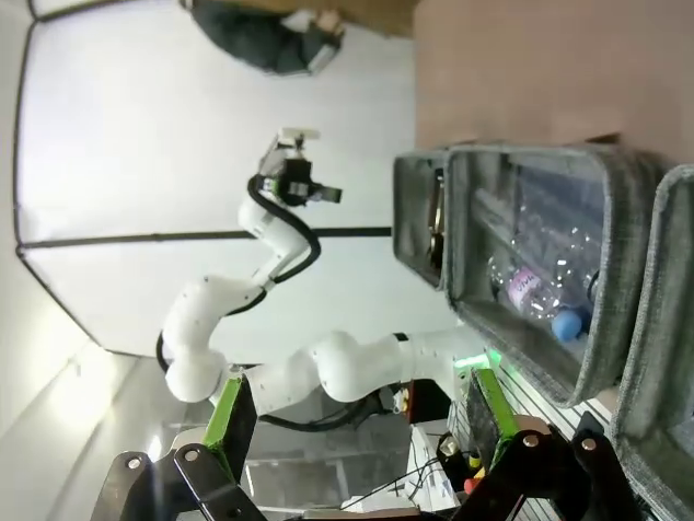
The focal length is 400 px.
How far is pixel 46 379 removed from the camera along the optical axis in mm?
1514

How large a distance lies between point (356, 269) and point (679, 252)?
4.404 feet

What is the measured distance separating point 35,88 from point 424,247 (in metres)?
1.44

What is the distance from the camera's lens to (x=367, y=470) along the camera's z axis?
3.51 metres

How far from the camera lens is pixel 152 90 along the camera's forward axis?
3.648ft

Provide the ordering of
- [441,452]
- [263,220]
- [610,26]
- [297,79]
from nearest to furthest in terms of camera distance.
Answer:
[610,26] < [263,220] < [441,452] < [297,79]

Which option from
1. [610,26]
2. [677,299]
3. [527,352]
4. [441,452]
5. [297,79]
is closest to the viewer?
[677,299]

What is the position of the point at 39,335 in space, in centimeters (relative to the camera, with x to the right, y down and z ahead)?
(-146.6, 34.8, 147.6)

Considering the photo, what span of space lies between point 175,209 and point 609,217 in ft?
4.55

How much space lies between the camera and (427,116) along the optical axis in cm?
83.3

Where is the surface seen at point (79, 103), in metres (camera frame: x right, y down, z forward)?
(-0.928, -0.551, 1.088)

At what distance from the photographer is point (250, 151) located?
1265 mm

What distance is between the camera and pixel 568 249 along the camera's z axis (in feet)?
1.31

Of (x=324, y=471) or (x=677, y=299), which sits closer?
(x=677, y=299)

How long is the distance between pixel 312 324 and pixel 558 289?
4.585ft

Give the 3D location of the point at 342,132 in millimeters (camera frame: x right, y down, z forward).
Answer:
(-16, -416, 1256)

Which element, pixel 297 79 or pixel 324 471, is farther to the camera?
pixel 324 471

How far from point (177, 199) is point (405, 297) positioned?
97.8cm

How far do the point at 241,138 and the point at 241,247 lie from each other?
1.376 feet

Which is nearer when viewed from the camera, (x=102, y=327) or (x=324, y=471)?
(x=102, y=327)

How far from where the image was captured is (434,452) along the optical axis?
3.344 ft

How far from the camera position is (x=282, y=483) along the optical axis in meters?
3.26

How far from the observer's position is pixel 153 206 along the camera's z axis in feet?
4.38
